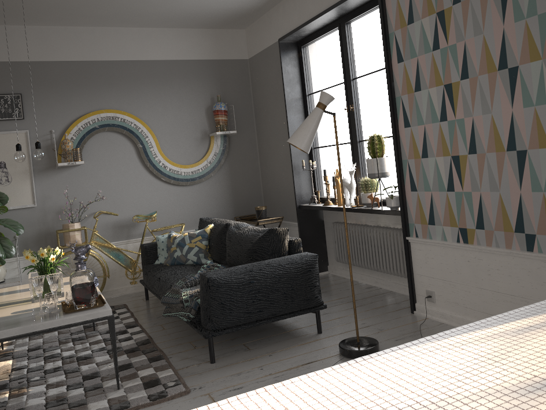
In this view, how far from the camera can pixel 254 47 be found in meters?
6.15

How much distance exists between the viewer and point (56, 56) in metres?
5.43

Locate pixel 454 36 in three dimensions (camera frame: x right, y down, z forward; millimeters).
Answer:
(1194, -1105, 3294)

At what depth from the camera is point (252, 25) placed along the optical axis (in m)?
6.11

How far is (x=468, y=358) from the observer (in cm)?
118

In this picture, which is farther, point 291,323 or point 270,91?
point 270,91

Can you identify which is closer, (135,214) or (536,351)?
(536,351)

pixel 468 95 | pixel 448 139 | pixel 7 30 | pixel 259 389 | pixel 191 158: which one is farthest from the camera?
pixel 191 158

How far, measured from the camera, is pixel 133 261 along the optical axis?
5.58 meters

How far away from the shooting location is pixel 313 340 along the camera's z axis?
12.1 feet

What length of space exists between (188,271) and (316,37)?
2.68 meters

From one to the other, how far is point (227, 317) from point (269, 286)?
1.14 ft

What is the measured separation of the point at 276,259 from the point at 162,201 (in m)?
2.66

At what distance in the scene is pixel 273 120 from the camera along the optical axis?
19.5 feet

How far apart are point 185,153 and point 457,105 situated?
11.6 feet

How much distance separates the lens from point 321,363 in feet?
10.7

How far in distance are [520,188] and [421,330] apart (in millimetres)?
1235

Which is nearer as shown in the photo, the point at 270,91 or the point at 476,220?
the point at 476,220

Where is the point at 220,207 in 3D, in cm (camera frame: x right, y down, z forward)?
(-65, 2, 626)

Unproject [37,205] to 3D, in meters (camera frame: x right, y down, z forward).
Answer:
(-2.48, 0.00, 5.41)

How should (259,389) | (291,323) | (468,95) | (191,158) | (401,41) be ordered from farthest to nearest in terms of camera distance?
(191,158) → (291,323) → (401,41) → (468,95) → (259,389)

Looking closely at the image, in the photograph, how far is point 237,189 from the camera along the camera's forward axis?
6345 mm

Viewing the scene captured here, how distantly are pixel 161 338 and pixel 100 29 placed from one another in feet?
11.5
